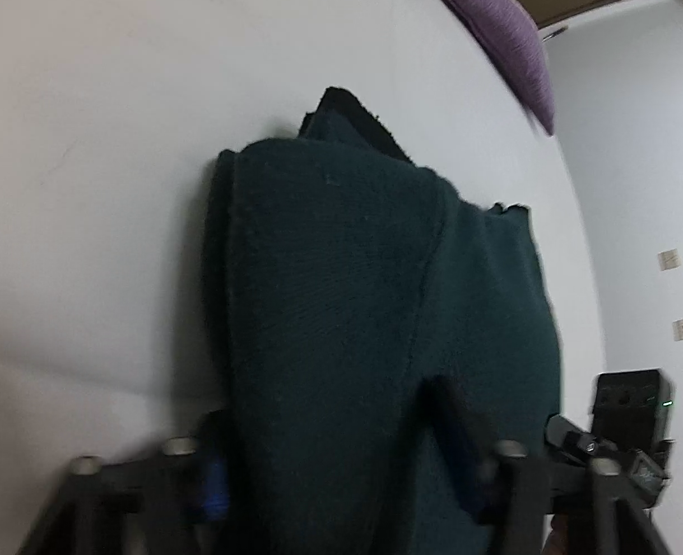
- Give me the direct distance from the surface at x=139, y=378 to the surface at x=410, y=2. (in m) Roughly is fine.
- around 0.45 m
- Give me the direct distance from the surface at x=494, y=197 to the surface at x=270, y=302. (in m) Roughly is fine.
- around 0.27 m
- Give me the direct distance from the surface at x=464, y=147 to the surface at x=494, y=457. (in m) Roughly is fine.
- around 0.26 m
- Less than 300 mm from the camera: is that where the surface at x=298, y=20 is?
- yes
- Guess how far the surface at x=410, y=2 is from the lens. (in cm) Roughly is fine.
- around 31 cm
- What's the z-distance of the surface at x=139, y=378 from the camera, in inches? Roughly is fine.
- around 3 in
